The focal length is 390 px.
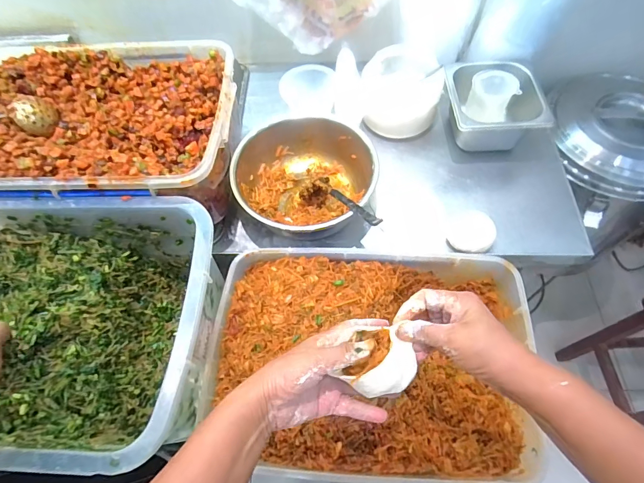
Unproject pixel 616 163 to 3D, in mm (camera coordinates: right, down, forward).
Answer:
(566, -149, 748)

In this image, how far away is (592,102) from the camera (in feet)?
2.456

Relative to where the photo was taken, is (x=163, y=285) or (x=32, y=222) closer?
(x=32, y=222)

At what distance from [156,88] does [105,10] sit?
32.8 cm

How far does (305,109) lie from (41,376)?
0.613 metres

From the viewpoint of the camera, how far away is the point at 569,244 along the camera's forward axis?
24.55 inches

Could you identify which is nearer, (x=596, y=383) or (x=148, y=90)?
(x=148, y=90)

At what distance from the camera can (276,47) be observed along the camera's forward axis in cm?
83.8

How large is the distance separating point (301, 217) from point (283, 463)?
36.5 centimetres

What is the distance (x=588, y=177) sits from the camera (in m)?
0.750

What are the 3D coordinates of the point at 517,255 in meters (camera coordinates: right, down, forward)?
(0.322, 0.022, 0.641)

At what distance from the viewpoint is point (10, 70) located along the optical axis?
60.2cm

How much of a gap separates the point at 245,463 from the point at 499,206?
1.840 feet

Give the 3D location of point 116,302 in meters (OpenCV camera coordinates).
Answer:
(-0.312, 0.093, 0.590)

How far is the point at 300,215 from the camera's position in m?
0.671

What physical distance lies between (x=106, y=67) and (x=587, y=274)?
4.952ft

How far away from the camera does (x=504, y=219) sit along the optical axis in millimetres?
659

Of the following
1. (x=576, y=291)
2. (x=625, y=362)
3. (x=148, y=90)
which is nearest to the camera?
(x=148, y=90)

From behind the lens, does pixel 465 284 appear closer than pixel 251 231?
Yes

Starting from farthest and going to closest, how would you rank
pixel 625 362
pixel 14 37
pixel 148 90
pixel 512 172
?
1. pixel 625 362
2. pixel 14 37
3. pixel 512 172
4. pixel 148 90

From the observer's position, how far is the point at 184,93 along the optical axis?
2.091ft

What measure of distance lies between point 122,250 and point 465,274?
20.94 inches

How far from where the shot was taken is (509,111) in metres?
0.730
